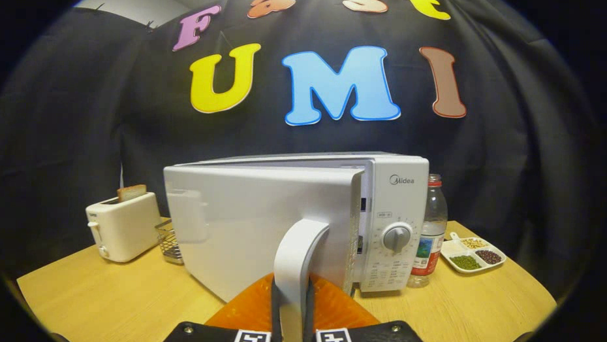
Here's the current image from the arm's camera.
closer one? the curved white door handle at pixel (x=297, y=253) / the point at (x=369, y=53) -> The curved white door handle at pixel (x=297, y=253) is closest.
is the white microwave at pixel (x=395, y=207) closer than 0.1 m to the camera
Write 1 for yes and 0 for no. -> 0
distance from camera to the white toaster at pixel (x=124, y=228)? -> It's about 0.355 m away.
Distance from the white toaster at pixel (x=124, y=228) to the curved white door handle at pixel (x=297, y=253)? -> That's roughly 0.498 m.
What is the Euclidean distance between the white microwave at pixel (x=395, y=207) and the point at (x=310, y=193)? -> Straight line: 0.176 m.
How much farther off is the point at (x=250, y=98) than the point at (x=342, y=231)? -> My estimate is 0.533 m.
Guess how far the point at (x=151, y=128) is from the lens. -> Roughly 0.723 m.
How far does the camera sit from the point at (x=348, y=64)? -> Maybe 0.576 m.
